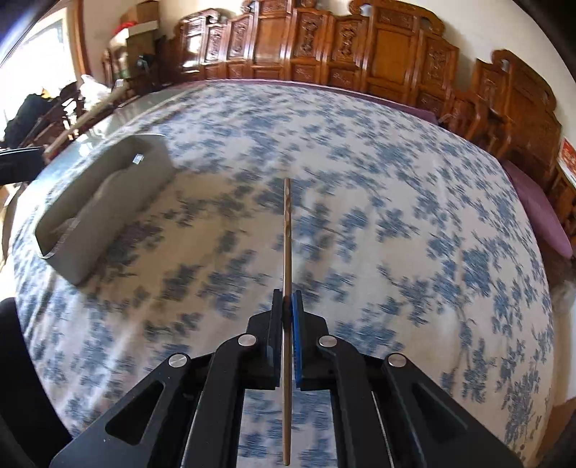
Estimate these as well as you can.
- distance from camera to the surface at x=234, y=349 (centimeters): 7.4
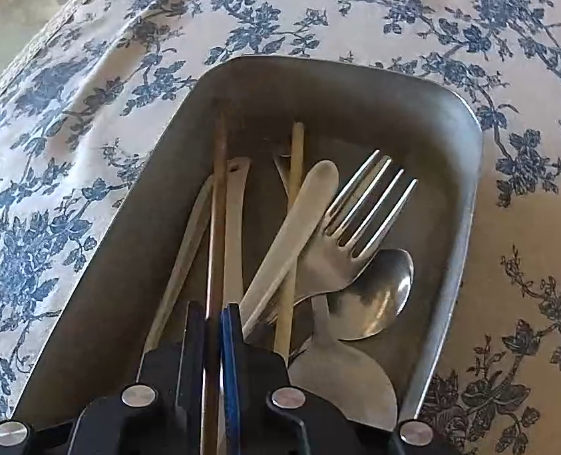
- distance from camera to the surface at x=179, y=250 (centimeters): 18.3
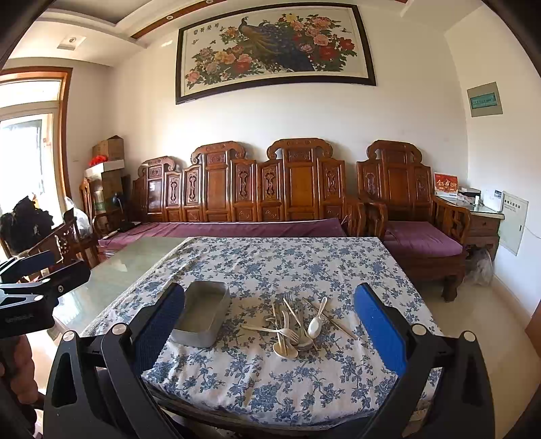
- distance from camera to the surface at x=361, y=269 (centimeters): 68.5
